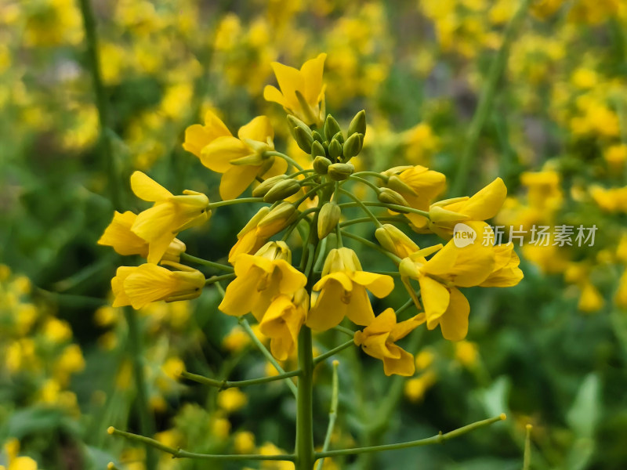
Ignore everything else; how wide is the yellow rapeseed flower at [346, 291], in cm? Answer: The breadth of the yellow rapeseed flower at [346, 291] is about 1.1 cm.
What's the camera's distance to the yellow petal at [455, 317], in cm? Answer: The yellow petal at [455, 317] lies at roughly 13.8 cm from the camera.
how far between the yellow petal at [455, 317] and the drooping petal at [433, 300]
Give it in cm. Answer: Going straight from the yellow petal at [455, 317] to the drooping petal at [433, 300] covers 0.8 cm.
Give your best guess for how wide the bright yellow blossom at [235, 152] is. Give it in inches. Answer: Measured across, the bright yellow blossom at [235, 152] comes to 0.6 in.
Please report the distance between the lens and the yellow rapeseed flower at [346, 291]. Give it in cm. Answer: From where the picture was taken, the yellow rapeseed flower at [346, 291] is about 13.3 cm away.
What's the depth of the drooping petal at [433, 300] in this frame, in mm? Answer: Measured from the camera, the drooping petal at [433, 300] is 132 mm away.
